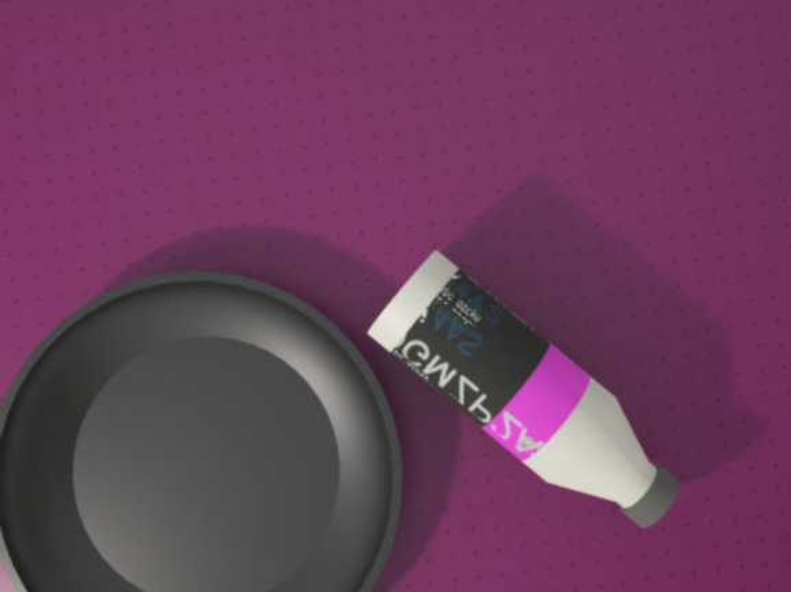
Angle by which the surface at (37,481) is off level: 32 degrees
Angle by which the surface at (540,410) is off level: 2 degrees
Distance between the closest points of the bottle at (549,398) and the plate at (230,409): 10mm
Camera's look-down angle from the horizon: 87 degrees
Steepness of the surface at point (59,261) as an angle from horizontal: 0 degrees
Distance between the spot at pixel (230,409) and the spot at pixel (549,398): 174mm
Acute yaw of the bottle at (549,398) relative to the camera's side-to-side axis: 40 degrees
